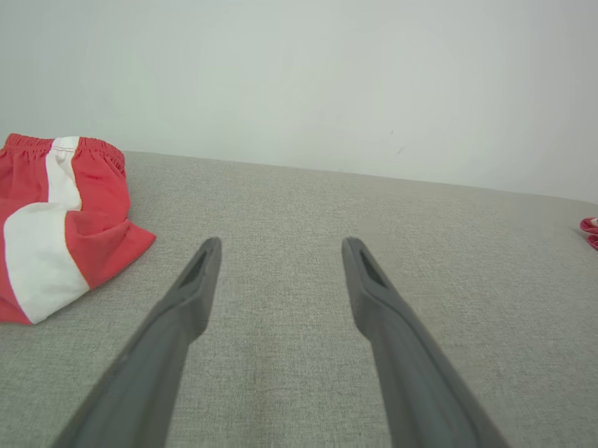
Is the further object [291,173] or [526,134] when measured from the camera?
[526,134]

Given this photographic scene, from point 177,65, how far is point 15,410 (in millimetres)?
515

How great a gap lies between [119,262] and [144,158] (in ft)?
0.737

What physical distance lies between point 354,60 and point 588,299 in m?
0.471

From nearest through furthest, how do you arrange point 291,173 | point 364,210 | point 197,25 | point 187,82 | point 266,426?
point 266,426 < point 364,210 < point 291,173 < point 197,25 < point 187,82

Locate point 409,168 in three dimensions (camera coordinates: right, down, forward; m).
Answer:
(0.241, -0.122, 0.681)

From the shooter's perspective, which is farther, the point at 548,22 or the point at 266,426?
the point at 548,22

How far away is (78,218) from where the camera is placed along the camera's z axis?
194mm

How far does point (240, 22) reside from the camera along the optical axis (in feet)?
1.562

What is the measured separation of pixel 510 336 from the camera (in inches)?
9.60

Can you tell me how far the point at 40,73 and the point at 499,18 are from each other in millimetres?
805

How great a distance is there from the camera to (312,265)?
0.856ft

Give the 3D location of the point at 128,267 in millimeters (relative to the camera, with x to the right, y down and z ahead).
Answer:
(-131, 34, 225)

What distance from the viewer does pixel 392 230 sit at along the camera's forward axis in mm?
328

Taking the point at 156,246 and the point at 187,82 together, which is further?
the point at 187,82

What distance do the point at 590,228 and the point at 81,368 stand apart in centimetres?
56.9

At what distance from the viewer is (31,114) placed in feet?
1.637

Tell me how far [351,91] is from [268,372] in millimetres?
521

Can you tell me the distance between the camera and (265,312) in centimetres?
21.7

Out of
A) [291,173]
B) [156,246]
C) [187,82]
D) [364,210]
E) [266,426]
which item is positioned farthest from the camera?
[187,82]

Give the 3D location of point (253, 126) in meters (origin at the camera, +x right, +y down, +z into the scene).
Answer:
(-0.089, -0.188, 0.575)

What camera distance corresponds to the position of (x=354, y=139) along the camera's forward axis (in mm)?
622

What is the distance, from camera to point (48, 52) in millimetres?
453
